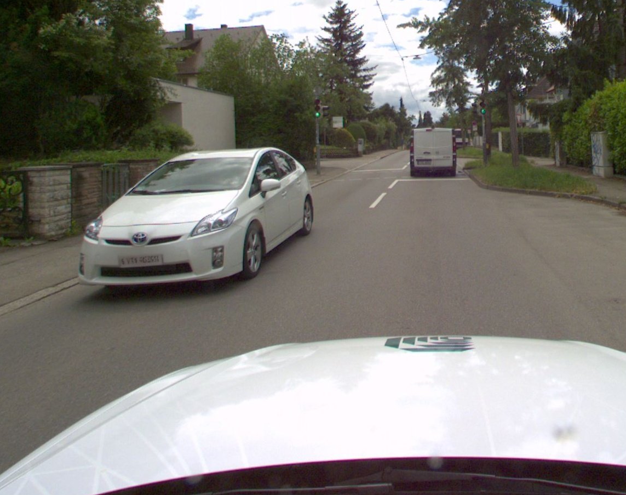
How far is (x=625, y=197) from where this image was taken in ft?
34.7

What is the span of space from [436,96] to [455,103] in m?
1.80

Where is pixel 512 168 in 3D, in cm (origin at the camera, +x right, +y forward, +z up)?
(610, 1526, 224)

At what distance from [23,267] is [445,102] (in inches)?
1487

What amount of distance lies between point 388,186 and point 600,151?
6928 millimetres

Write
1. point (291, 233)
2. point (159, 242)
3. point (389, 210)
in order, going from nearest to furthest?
point (159, 242)
point (291, 233)
point (389, 210)

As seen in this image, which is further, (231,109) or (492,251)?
(231,109)

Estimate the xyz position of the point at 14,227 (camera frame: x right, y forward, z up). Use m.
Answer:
(-4.56, 9.65, 0.43)

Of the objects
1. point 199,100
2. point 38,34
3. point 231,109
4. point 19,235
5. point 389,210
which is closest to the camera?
point 19,235

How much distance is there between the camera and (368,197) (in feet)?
46.1

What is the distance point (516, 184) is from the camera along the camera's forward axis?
13563 millimetres

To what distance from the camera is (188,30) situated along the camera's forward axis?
50.7m

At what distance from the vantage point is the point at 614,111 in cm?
1386

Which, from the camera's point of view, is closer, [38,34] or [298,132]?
[38,34]

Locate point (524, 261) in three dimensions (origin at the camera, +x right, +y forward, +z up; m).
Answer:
(2.59, 6.28, -0.20)

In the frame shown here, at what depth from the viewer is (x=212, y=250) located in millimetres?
6481

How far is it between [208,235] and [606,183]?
37.5 feet

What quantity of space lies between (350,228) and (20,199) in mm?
5625

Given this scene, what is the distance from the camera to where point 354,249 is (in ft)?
24.8

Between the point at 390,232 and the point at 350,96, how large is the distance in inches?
1984

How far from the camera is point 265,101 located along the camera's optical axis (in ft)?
87.6

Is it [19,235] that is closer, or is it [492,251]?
[492,251]

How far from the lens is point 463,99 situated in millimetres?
38505
